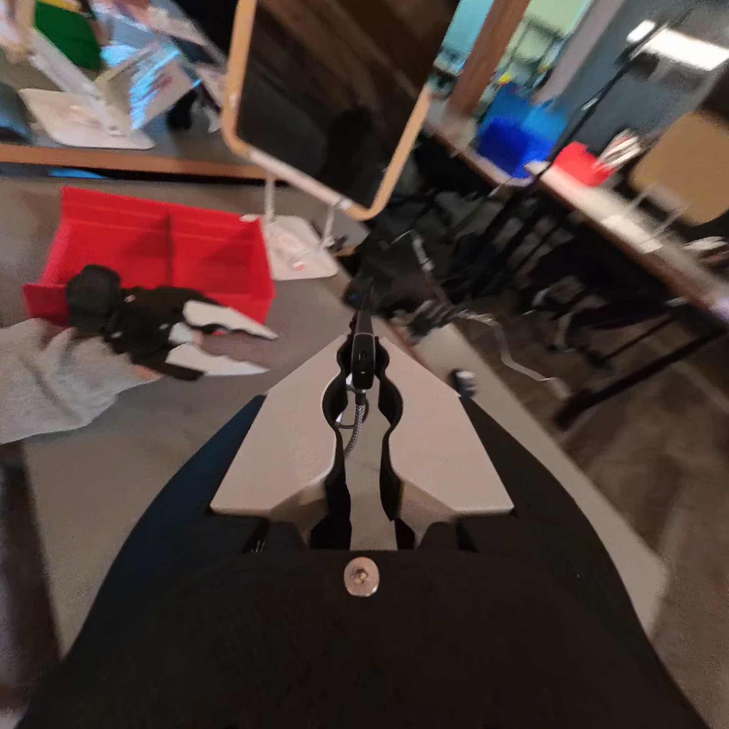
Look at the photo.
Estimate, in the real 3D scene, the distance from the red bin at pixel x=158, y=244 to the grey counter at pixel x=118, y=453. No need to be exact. 15 inches
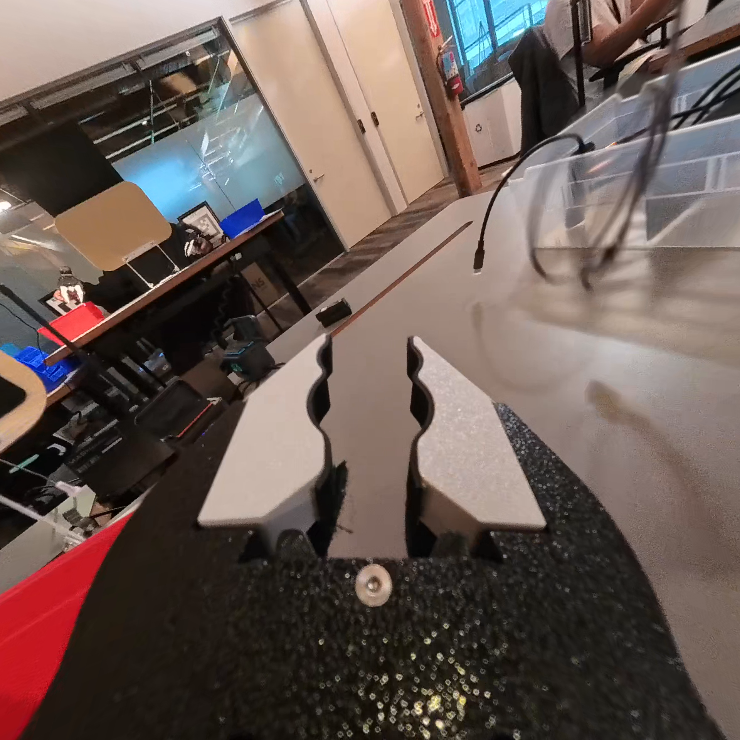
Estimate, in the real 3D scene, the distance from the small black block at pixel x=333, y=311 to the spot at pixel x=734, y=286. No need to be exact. 18 inches
